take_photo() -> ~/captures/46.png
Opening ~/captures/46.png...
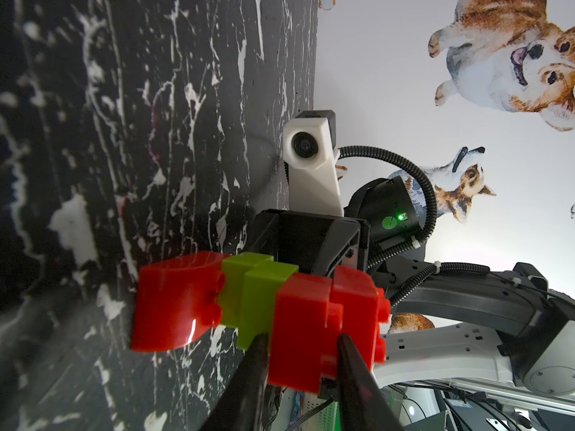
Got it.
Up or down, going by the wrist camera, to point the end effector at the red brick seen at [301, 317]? up
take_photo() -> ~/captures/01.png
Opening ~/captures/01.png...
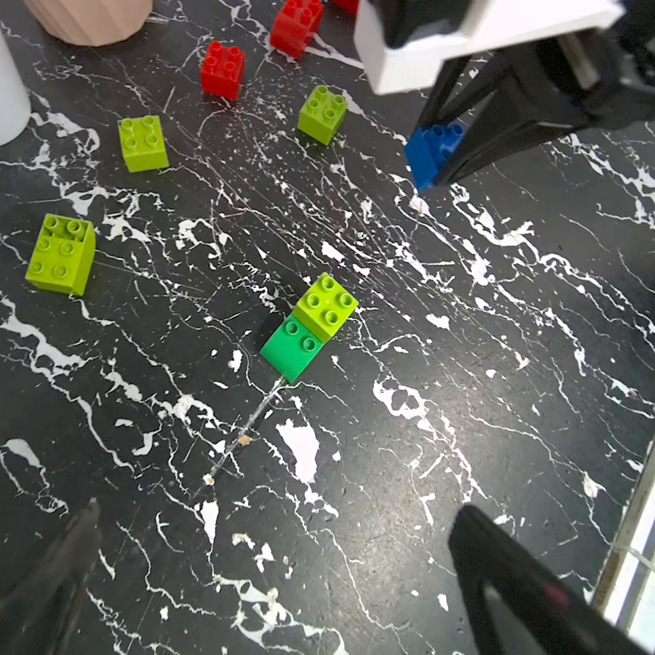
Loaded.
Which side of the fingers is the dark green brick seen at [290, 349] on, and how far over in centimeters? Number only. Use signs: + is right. 1.0
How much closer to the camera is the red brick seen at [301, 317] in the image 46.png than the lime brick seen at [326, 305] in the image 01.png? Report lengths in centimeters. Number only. 16.0
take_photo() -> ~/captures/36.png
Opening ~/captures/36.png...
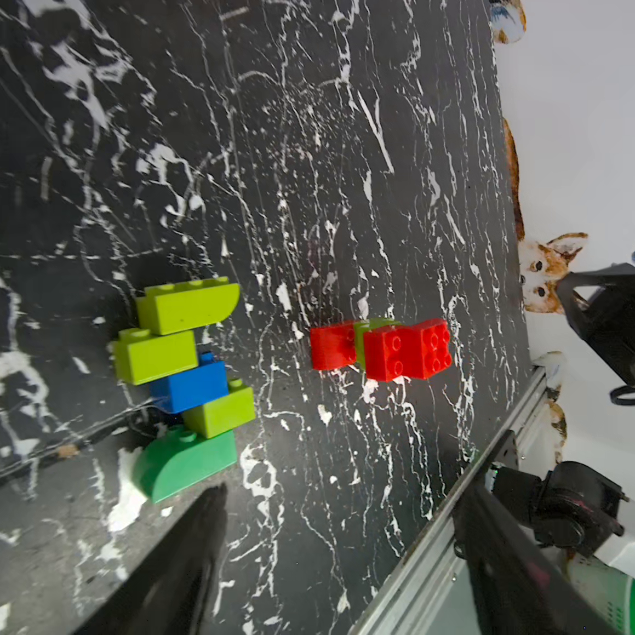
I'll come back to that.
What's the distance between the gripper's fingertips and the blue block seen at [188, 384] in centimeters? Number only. 12.8
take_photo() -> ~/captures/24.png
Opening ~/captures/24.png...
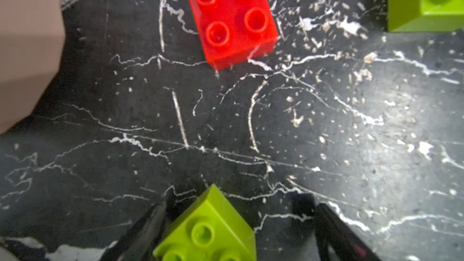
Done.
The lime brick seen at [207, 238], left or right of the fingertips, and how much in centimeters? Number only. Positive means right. -1.4
